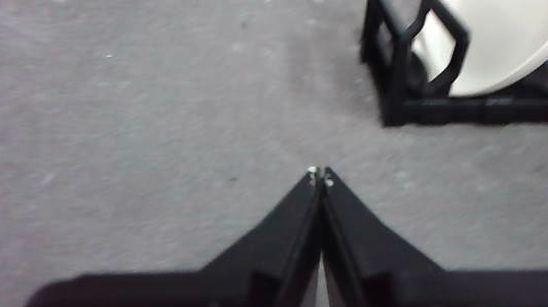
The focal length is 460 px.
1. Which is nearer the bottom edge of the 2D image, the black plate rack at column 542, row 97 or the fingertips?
the fingertips
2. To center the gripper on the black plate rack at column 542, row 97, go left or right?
right
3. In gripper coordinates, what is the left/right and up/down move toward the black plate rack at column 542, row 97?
7.4 inches right and 2.8 inches down
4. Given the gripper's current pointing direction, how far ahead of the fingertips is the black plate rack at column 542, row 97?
roughly 9.8 inches
